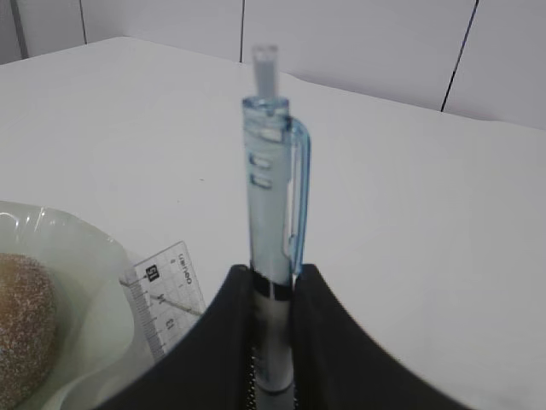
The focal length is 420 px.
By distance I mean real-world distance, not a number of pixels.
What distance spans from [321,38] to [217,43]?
0.735 ft

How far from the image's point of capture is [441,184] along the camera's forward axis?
0.503 meters

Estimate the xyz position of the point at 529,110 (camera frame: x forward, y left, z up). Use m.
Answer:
(0.690, -0.416, 0.127)

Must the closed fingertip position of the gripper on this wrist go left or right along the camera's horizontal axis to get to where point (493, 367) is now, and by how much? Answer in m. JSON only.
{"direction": "right", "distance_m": 0.151}

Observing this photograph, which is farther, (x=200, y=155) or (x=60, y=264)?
(x=200, y=155)

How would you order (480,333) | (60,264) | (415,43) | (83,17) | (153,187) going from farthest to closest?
(83,17)
(415,43)
(153,187)
(480,333)
(60,264)

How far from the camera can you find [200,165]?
19.21 inches

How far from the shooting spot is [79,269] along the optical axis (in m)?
0.286

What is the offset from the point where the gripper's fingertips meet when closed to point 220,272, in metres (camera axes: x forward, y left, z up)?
(0.221, 0.043, -0.043)

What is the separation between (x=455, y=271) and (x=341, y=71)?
0.505 metres

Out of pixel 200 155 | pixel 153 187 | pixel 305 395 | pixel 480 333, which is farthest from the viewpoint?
pixel 200 155

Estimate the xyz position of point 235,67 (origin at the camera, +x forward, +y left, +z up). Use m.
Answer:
(0.821, 0.078, 0.236)

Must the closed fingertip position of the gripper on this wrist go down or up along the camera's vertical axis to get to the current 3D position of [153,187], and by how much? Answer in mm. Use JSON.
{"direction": "up", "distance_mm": 27}

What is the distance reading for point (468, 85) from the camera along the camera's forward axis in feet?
2.318

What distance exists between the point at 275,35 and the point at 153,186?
48.0 centimetres

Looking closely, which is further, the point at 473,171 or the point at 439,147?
the point at 439,147

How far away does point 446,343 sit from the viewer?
0.303 metres

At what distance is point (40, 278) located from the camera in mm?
249

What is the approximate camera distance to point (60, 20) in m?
1.000

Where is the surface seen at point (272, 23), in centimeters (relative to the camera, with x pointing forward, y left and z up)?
(79.3, 0.4, 31.1)

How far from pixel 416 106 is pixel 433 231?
1.311 feet

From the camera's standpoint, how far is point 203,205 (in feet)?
1.379

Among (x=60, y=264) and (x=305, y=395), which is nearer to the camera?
(x=305, y=395)

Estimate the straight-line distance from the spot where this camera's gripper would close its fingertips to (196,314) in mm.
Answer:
57

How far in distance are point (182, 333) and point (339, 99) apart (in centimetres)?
62.6

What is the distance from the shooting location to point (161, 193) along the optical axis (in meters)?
0.432
